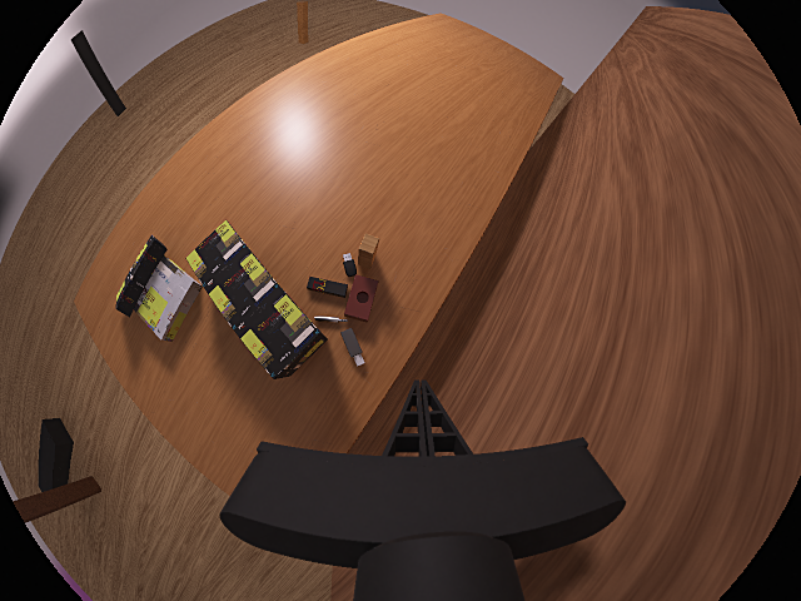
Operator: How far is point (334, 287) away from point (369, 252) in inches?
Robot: 3
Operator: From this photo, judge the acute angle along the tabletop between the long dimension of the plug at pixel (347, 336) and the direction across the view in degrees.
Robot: 65
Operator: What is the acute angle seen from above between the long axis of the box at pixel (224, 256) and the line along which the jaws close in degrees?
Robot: 43
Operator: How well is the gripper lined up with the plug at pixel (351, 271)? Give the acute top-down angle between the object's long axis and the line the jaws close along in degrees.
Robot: 72
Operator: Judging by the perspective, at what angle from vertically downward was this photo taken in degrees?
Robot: 16
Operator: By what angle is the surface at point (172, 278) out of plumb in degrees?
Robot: 90
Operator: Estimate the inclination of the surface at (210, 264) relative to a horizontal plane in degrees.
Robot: 0
